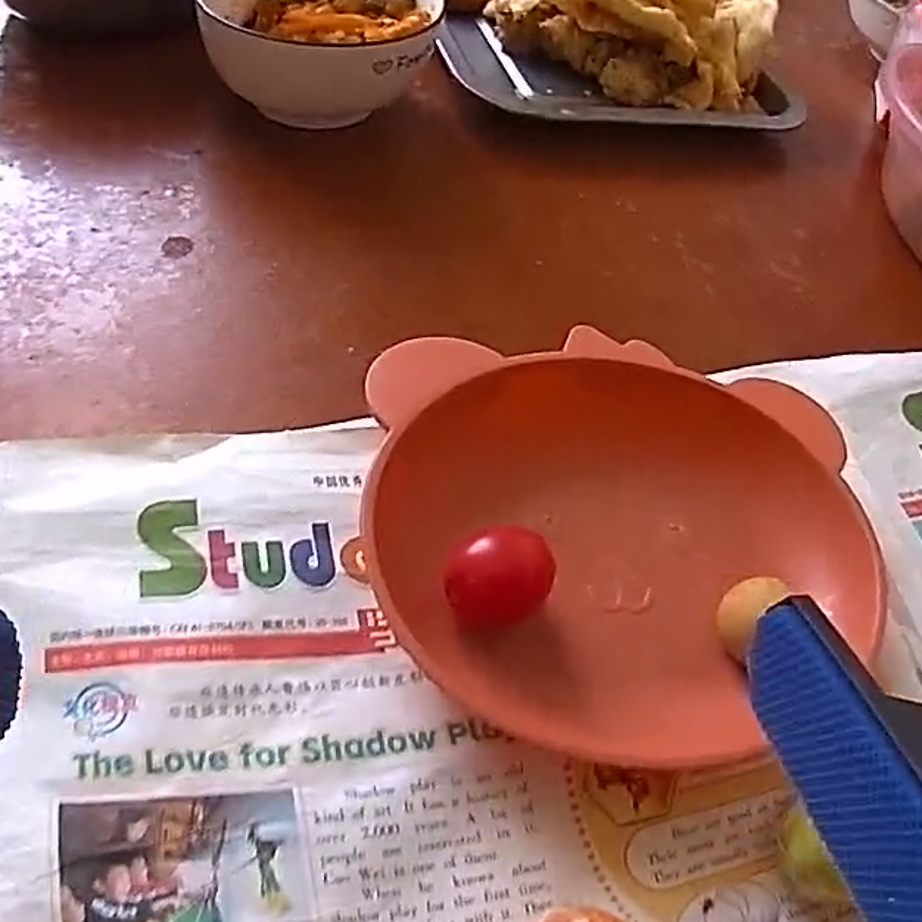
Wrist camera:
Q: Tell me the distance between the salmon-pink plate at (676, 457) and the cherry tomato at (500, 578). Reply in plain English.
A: About 9.0 cm, straight-line.
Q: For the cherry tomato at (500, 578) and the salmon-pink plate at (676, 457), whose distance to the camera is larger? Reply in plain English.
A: The salmon-pink plate is further.
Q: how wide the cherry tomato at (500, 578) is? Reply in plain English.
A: I'd put it at 3.0 cm.
